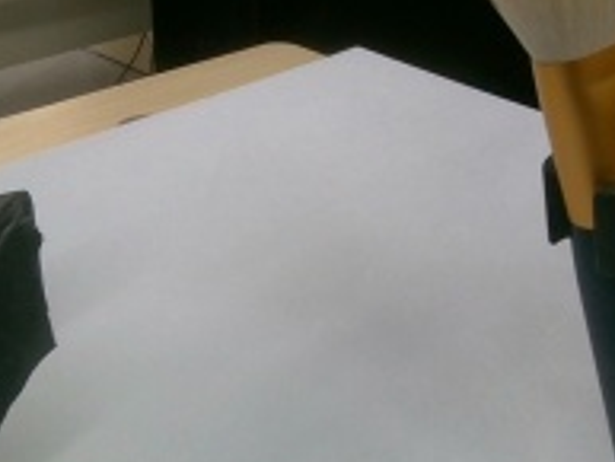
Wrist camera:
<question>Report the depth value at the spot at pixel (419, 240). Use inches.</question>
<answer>16.0 inches</answer>
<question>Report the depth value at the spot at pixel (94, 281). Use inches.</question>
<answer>13.7 inches</answer>
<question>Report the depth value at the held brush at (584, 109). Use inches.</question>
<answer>6.2 inches</answer>
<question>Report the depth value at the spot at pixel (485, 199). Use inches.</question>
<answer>18.0 inches</answer>
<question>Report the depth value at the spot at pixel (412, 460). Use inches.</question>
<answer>11.0 inches</answer>
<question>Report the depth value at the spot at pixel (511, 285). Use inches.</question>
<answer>15.0 inches</answer>
